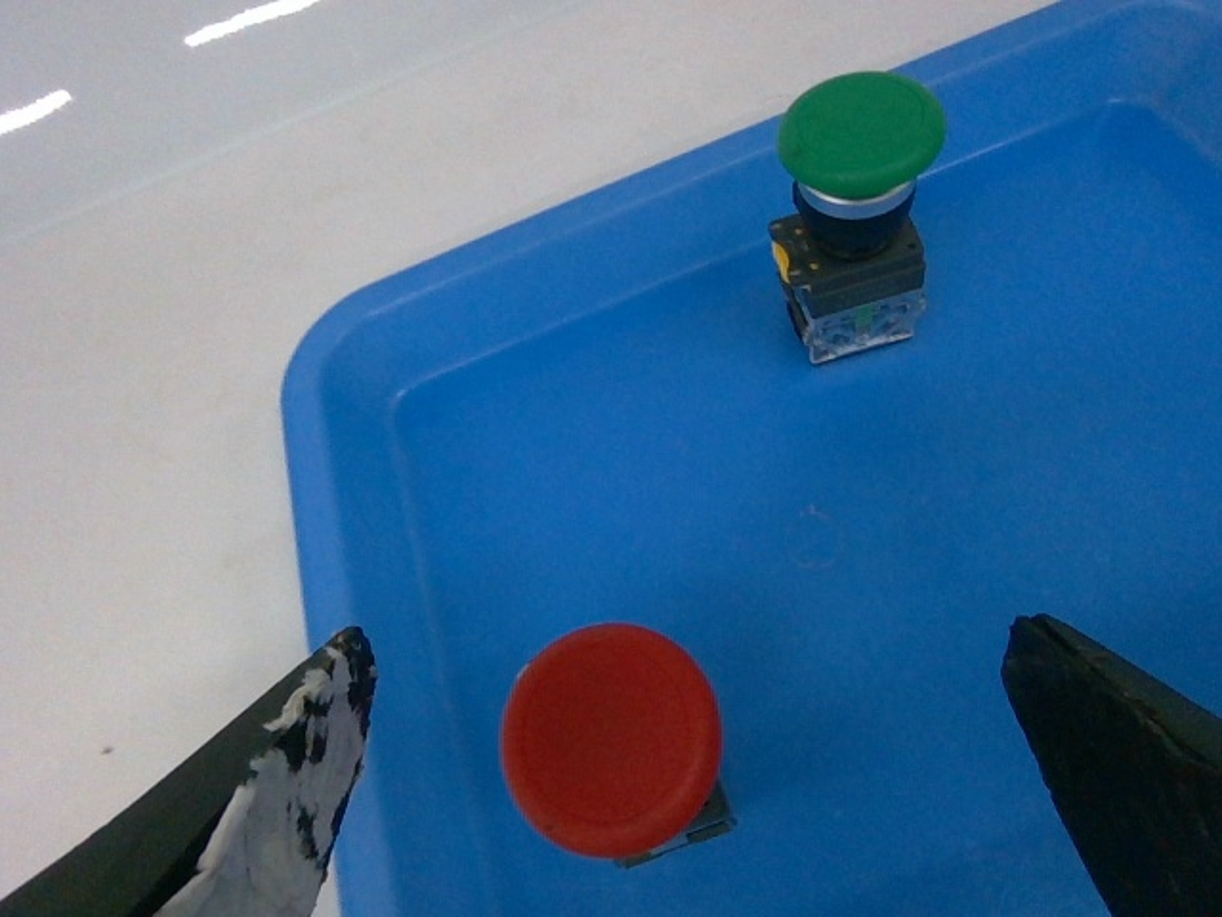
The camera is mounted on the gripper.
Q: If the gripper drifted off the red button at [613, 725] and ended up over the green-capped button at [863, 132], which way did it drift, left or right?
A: Right.
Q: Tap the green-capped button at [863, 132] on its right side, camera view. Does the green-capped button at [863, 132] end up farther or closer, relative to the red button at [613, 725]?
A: Closer.
